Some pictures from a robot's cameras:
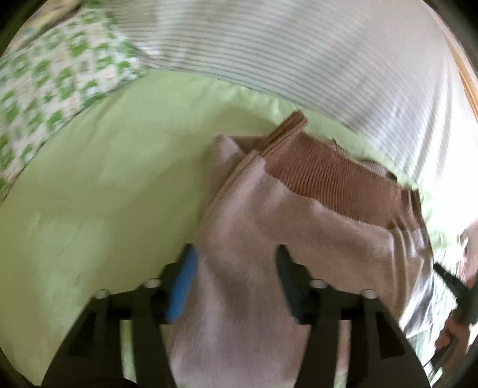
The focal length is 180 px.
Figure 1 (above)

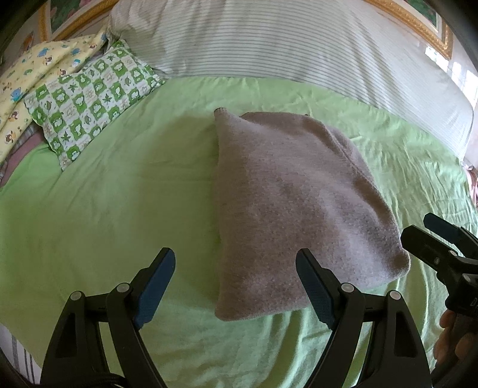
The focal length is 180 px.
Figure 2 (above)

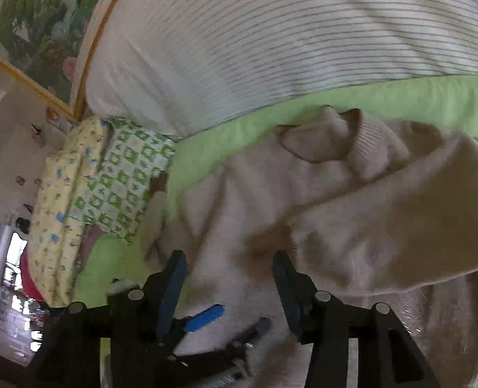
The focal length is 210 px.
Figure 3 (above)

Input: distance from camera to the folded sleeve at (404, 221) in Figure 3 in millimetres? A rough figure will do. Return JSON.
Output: {"result_mm": 154}
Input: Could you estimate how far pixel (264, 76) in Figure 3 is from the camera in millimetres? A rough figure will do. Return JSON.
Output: {"result_mm": 274}
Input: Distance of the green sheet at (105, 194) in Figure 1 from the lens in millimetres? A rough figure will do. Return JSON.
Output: {"result_mm": 163}
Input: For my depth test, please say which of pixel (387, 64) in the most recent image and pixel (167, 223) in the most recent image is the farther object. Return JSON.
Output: {"result": "pixel (167, 223) in the most recent image"}
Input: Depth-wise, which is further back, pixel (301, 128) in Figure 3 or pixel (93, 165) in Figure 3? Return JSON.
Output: {"result": "pixel (93, 165) in Figure 3"}
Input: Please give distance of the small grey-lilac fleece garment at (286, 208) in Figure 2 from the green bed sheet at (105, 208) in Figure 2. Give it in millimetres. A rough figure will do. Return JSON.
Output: {"result_mm": 262}
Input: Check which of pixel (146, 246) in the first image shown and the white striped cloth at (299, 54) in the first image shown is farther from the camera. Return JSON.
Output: {"result": "white striped cloth at (299, 54) in the first image shown"}
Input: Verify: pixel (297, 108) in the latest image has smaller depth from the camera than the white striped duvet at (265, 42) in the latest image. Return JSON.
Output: {"result": false}
